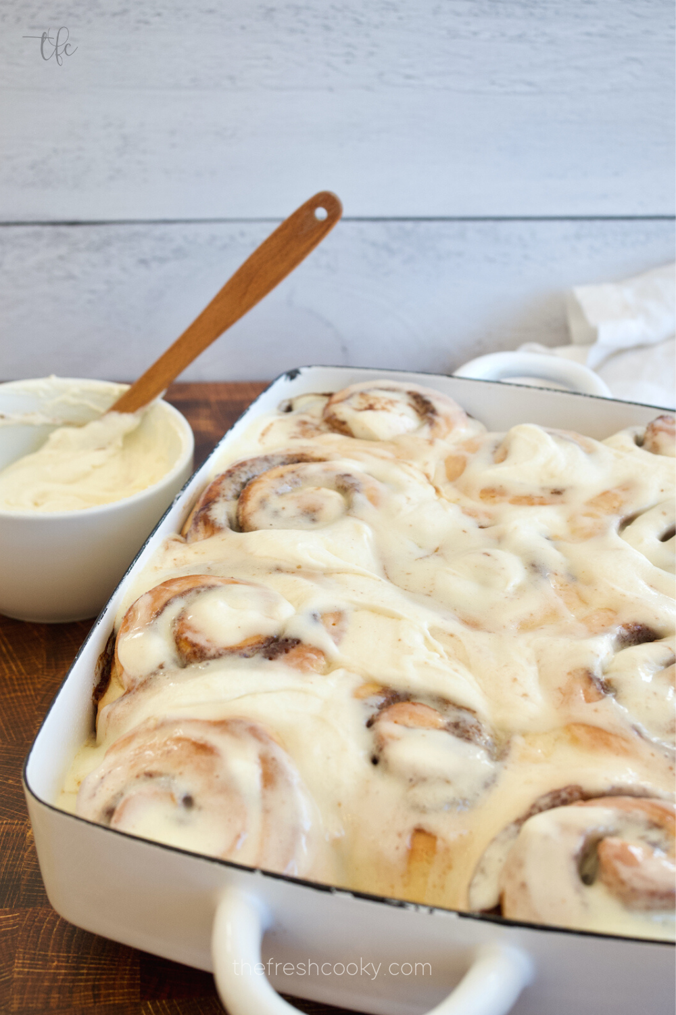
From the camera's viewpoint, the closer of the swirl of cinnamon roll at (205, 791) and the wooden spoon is the swirl of cinnamon roll.
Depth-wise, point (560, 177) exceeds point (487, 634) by 343 millimeters.
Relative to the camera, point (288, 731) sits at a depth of 417 millimeters.
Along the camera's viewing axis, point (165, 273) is 784 millimeters out.
